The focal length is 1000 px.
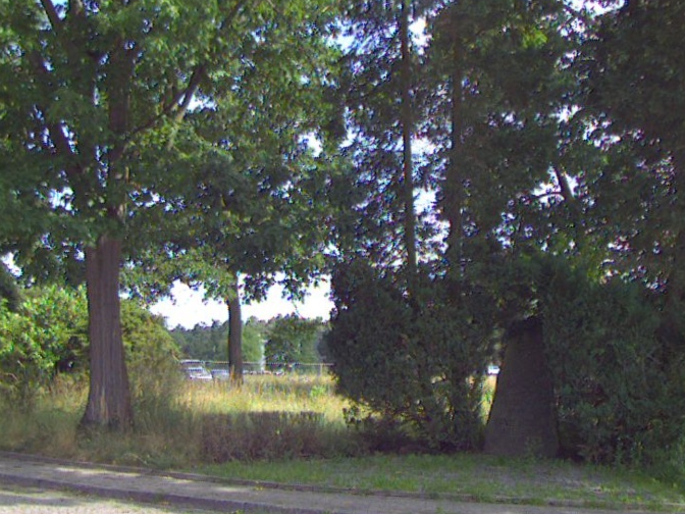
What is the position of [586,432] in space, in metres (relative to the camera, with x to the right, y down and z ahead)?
(3.64, 2.57, 15.57)

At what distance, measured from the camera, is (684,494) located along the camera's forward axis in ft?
39.5

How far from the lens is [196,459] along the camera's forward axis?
547 inches

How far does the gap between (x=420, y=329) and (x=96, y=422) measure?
5456 mm

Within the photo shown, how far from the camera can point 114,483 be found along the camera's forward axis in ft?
40.4

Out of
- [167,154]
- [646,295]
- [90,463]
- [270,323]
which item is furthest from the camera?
[270,323]

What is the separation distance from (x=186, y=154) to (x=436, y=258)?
14.7ft

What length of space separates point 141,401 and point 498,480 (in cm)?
828

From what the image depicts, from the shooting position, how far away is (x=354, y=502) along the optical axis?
1108 centimetres

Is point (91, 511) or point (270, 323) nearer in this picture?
point (91, 511)

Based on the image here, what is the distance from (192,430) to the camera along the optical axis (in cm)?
1475

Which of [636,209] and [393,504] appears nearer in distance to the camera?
[393,504]

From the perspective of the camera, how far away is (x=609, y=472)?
13378mm

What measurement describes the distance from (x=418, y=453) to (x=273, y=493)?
399 cm

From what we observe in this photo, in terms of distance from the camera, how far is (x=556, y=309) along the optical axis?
15.9 m

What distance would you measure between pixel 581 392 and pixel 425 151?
4520mm

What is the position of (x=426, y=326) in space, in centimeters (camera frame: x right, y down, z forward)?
(134, 112, 1668)

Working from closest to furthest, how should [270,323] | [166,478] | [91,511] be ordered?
[91,511]
[166,478]
[270,323]

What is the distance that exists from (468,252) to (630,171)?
112 inches

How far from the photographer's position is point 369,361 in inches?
658

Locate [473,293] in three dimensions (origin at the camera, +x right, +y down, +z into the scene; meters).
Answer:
(2.16, 0.60, 17.32)

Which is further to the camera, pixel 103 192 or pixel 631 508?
pixel 103 192

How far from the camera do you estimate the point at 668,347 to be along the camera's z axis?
54.0ft
